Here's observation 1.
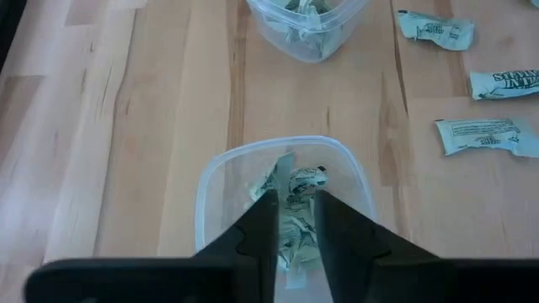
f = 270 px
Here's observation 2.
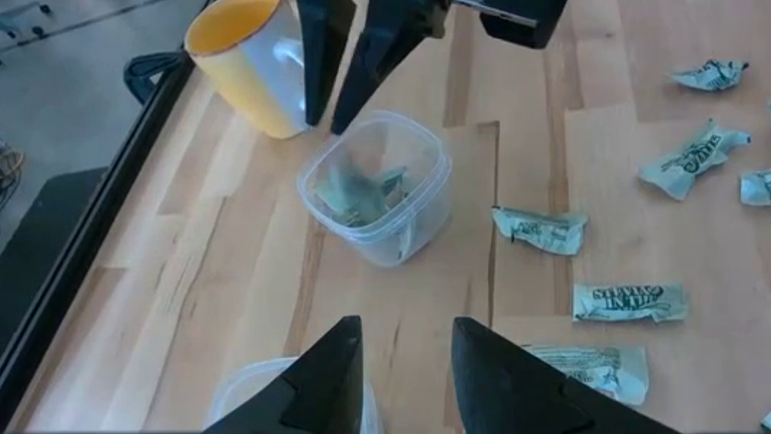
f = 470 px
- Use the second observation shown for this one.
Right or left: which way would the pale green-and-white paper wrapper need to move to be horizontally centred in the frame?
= left
